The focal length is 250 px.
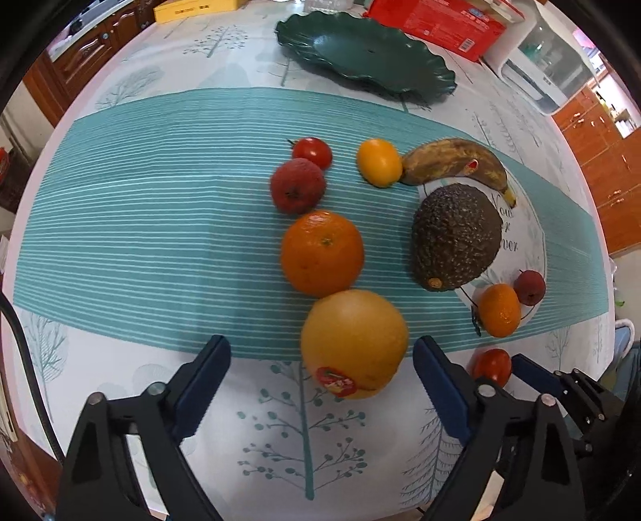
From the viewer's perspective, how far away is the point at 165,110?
0.526ft

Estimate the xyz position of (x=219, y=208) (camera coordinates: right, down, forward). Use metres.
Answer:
(-0.065, -0.042, 0.149)

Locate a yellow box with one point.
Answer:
(200, 7)

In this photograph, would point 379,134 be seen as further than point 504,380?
Yes

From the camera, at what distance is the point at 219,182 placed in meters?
0.153

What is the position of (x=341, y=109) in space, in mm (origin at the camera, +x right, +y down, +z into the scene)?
(20, -148, 189)

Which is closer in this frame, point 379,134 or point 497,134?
point 379,134

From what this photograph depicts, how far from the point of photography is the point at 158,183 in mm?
145

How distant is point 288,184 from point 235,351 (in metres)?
0.100

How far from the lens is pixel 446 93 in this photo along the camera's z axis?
19.8cm

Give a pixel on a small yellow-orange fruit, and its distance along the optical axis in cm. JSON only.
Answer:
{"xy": [378, 161], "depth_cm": 15.0}

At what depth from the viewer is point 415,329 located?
0.507ft

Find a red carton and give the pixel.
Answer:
[438,25]

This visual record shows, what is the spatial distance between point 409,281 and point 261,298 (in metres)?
0.098

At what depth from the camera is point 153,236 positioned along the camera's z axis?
0.451 feet

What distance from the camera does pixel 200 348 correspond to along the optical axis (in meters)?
0.129

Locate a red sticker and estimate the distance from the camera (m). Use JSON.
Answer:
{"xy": [336, 382], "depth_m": 0.099}

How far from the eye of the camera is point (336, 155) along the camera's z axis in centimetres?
17.5

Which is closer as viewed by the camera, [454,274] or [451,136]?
[454,274]

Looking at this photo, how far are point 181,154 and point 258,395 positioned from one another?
0.180m

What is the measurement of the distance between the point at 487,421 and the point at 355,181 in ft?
0.540
